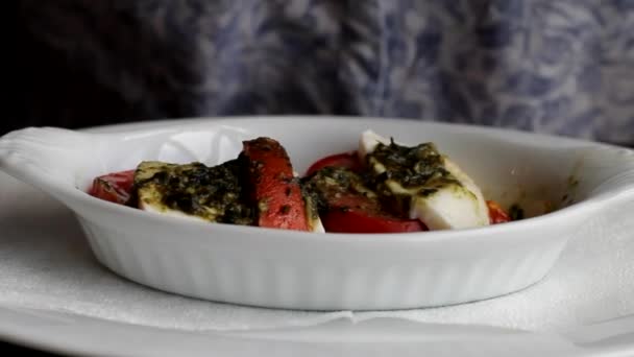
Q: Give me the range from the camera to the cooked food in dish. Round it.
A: About 50 centimetres
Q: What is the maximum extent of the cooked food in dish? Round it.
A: About 14 centimetres
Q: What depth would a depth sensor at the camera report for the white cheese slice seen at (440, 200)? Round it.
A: About 48 centimetres
